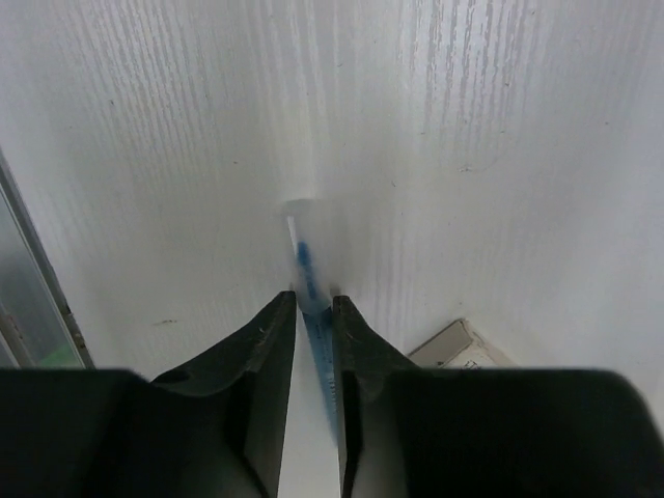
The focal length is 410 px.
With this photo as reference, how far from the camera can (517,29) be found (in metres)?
0.115

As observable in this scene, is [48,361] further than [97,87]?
Yes

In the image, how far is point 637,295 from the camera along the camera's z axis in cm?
15.8

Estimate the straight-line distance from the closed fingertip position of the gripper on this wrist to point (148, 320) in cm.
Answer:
6.3

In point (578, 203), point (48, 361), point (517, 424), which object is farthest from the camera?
point (48, 361)

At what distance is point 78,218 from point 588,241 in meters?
0.179

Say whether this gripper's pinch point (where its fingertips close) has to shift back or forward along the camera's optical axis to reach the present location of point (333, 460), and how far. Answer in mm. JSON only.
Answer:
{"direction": "forward", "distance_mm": 44}

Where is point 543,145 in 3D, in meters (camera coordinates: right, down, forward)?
(0.070, -0.035, 0.130)

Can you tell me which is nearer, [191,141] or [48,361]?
[191,141]

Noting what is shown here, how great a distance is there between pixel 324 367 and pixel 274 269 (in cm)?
5.0

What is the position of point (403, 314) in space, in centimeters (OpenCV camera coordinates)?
(2.9, 2.3, 15.7)

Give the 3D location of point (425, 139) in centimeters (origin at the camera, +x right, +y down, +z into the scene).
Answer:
(3.1, -3.7, 12.8)

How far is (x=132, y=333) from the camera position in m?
0.156

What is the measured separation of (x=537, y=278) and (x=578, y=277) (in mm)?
16

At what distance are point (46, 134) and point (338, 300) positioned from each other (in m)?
0.105

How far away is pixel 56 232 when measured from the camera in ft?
0.448

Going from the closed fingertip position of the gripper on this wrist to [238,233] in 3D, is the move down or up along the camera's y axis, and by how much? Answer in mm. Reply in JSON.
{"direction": "up", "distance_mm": 24}

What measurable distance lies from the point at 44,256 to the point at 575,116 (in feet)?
0.604

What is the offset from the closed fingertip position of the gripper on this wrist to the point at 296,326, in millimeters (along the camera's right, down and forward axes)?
(-7, 10, 7)

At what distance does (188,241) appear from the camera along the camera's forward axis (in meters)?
0.140

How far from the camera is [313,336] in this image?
160 mm

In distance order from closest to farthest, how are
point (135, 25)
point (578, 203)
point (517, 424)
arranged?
point (517, 424) < point (135, 25) < point (578, 203)

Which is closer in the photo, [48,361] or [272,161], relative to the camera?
[272,161]

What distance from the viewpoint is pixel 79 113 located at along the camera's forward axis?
12.0 centimetres

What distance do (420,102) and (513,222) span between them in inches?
2.13

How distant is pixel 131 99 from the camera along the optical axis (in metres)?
0.119

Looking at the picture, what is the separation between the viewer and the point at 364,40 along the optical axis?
0.377ft
